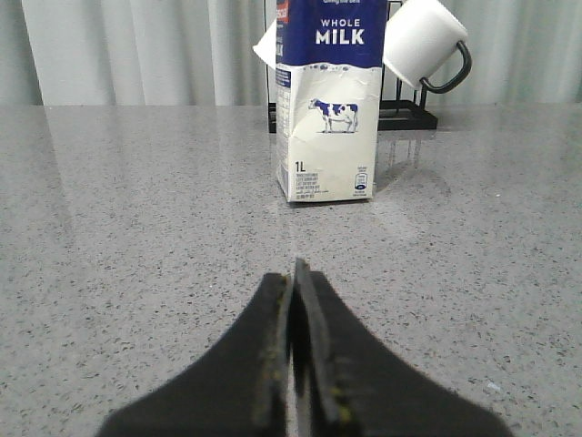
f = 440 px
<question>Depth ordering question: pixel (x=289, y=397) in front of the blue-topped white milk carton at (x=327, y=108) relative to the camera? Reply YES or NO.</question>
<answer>YES</answer>
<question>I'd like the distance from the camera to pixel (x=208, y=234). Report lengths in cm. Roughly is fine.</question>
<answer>About 33 cm</answer>
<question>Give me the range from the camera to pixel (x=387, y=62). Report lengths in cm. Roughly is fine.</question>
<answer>About 54 cm</answer>
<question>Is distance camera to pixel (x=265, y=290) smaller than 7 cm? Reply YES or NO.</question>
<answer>NO</answer>
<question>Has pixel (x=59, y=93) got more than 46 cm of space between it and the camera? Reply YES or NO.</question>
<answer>YES</answer>
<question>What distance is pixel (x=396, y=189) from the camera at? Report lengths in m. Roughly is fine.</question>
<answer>About 0.40 m</answer>
